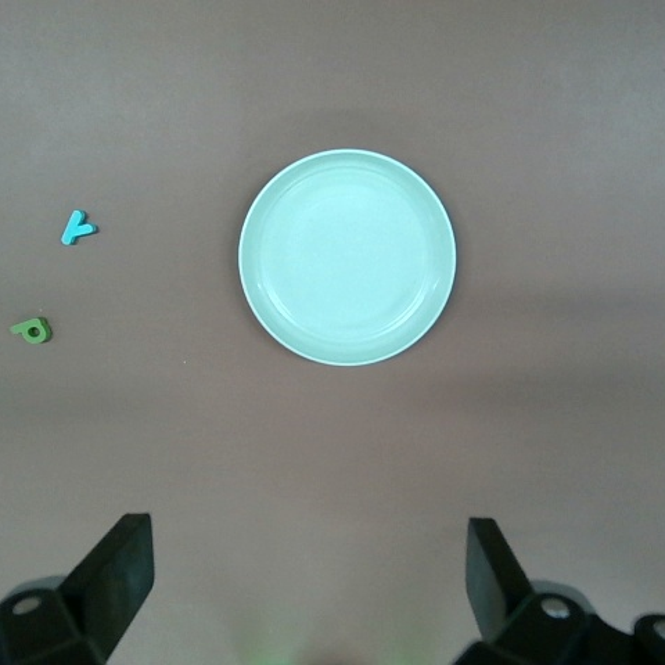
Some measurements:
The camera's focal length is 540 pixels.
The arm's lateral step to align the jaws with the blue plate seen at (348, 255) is 1.3 centimeters right.
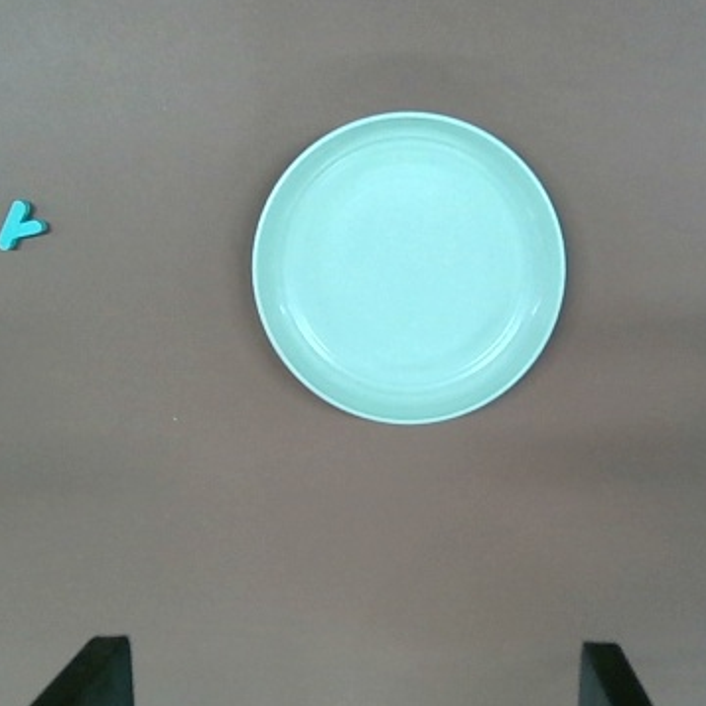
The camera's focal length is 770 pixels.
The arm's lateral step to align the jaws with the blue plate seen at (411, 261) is 1.3 centimeters right.
